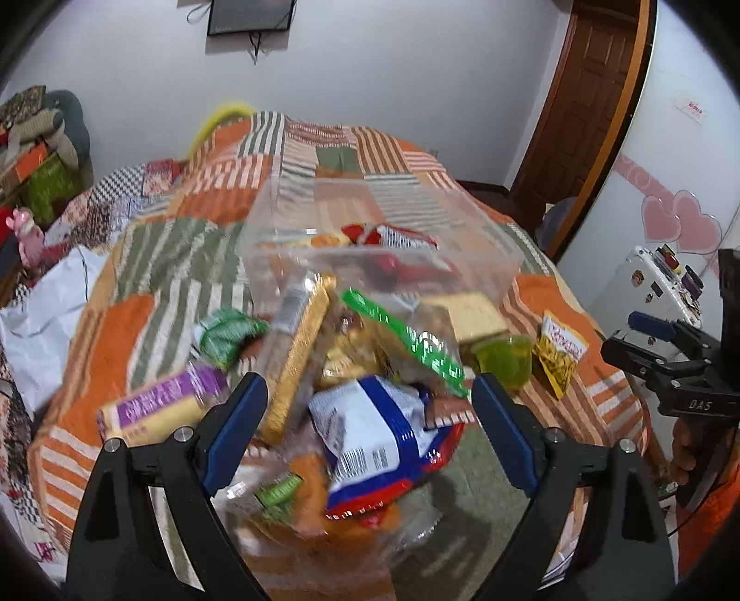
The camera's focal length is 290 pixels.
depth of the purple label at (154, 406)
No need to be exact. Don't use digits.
Fourteen centimetres

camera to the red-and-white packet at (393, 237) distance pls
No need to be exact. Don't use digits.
Twenty-nine centimetres

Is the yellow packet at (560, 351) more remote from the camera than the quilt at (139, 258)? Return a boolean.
False

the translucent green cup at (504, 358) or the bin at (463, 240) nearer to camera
The translucent green cup

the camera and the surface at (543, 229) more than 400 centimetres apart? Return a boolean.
False

